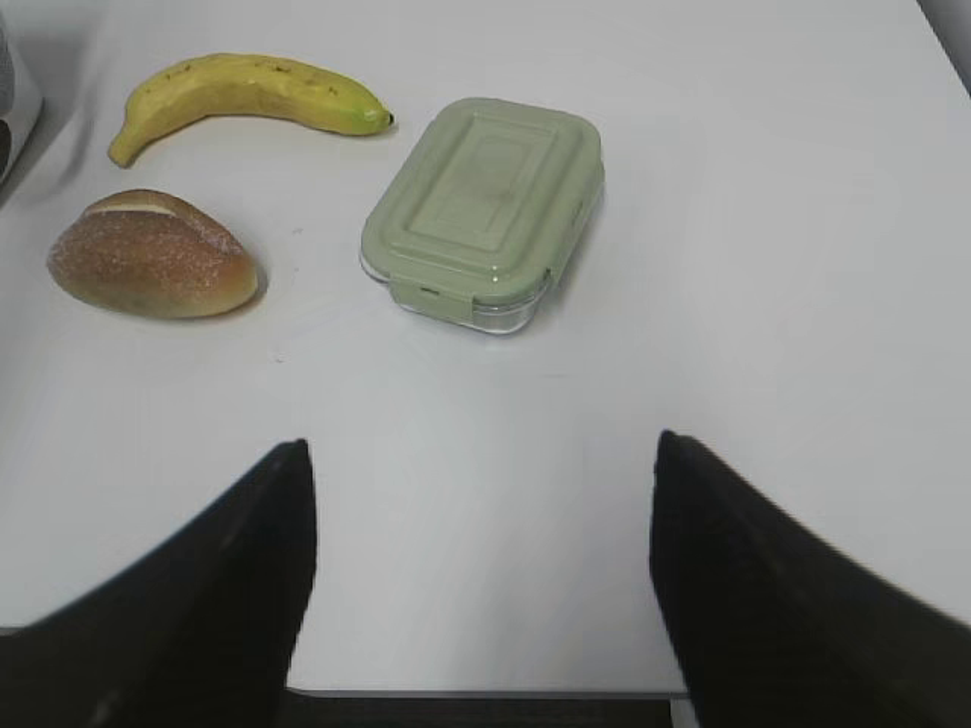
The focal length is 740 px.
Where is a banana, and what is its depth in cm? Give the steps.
Position in the image: (245, 94)
Edges: (124, 116), (364, 85)
Apparent size = √((364 − 124)² + (116 − 85)²) = 242 px
Physical size ≈ 16.7 cm
Depth = focal length × physical size ÷ apparent size = 740 × 16.7 ÷ 242 = 51.1 cm
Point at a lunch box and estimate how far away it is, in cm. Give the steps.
Position in the image: (486, 210)
Edges: (403, 165), (574, 256)
Apparent size = √((574 − 403)² + (256 − 165)²) = 194 px
Physical size ≈ 10.6 cm
Depth = focal length × physical size ÷ apparent size = 740 × 10.6 ÷ 194 = 40.4 cm
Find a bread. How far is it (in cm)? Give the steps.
Position in the image: (149, 255)
Edges: (144, 316), (168, 194)
Apparent size = √((168 − 144)² + (316 − 194)²) = 124 px
Physical size ≈ 7.0 cm
Depth = focal length × physical size ÷ apparent size = 740 × 7.0 ÷ 124 = 41.8 cm
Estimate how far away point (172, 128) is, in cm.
52.8
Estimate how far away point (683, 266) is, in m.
0.429
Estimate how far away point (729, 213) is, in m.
0.448
